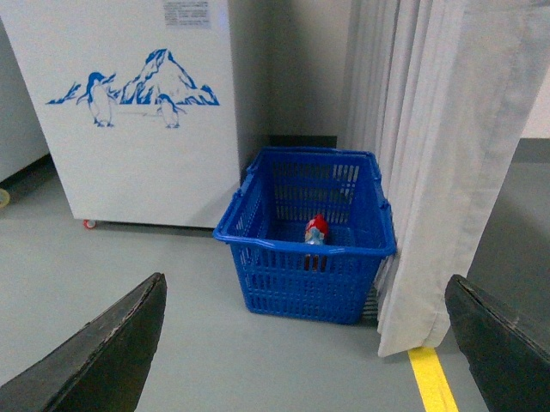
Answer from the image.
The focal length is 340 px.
Distance of the point at (x=105, y=376) relative to the basket located at (x=292, y=275)? Answer: About 60.0 centimetres apart.
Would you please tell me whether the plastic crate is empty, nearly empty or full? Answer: The crate is nearly empty, with just a small item visible inside.
If you measured straight from the point at (x=102, y=75) to the point at (x=460, y=168) with a ruler, what would you get? Answer: Somewhere around 69.6 centimetres.
What distance separates the basket located at (x=292, y=275) from the camera? Answer: Roughly 66.0 centimetres from the viewpoint.
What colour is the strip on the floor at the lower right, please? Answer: Yellow
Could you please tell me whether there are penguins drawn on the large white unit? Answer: Yes, there are.
